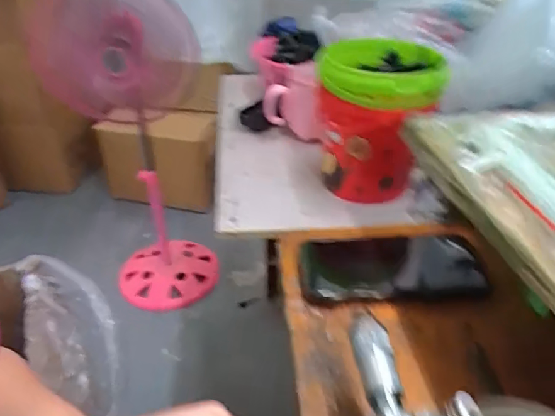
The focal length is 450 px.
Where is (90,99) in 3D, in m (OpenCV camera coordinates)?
(-0.495, -0.287, 1.191)

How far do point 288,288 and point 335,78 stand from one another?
8.24 inches

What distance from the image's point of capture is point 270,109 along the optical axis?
68.2cm

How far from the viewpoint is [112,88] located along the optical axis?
1106mm

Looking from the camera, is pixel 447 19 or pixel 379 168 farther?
pixel 447 19

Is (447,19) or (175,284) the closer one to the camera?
(447,19)

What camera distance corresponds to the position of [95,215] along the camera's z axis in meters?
1.784

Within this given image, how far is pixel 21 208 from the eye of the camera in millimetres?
1873

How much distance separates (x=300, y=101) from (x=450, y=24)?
0.292 metres

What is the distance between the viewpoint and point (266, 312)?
135.1 cm

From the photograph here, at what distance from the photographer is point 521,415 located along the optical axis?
181 mm

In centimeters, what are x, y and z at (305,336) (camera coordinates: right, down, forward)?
(2.3, 10.6, 37.0)

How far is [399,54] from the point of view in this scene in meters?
0.514

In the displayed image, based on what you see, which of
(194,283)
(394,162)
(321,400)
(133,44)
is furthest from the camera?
(194,283)

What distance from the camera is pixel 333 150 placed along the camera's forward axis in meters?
0.514

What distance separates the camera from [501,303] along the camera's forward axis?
0.369 metres

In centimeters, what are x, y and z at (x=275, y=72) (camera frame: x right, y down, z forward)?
(-0.2, -21.3, 70.9)

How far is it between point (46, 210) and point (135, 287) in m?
0.719

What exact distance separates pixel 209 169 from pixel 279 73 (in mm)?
906

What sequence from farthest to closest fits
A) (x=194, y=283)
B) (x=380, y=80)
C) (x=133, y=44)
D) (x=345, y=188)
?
(x=194, y=283) > (x=133, y=44) > (x=345, y=188) > (x=380, y=80)

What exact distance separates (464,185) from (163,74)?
2.965 ft

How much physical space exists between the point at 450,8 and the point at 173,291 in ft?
3.574
